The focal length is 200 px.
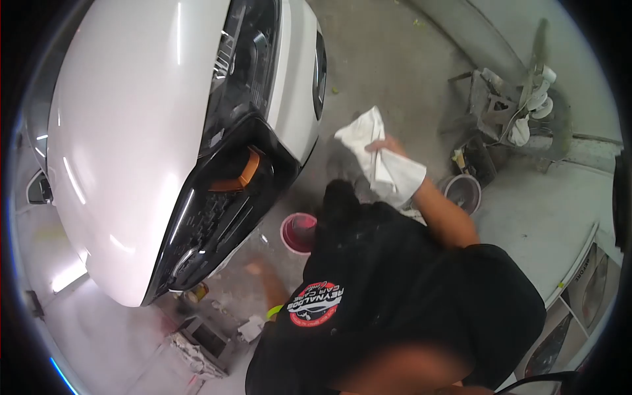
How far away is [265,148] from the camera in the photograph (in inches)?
19.42

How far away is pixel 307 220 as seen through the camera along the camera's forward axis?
1.388 meters

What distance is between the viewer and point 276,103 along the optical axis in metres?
0.416

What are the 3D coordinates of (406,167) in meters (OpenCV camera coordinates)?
(0.173, -0.070, 0.379)

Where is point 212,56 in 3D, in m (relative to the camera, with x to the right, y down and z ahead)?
(-0.174, -0.233, 0.227)

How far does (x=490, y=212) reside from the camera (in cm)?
86.8

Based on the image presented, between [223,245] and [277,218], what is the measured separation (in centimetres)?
86.5

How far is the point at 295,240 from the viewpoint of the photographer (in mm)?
1333

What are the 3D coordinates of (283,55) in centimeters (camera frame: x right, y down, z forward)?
(-8.4, -33.5, 36.8)

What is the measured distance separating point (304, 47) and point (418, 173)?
0.443 metres

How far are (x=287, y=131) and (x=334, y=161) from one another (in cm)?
80.0

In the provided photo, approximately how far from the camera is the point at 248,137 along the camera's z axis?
1.331 ft

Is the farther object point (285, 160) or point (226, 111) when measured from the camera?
point (285, 160)

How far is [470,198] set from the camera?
1007 millimetres

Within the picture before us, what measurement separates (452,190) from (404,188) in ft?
3.064

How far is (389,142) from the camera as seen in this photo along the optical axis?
0.385 m

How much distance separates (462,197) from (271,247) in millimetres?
1482

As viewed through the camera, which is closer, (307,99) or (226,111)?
(226,111)

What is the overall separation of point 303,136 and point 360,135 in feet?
0.608

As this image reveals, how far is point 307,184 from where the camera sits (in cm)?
139.8
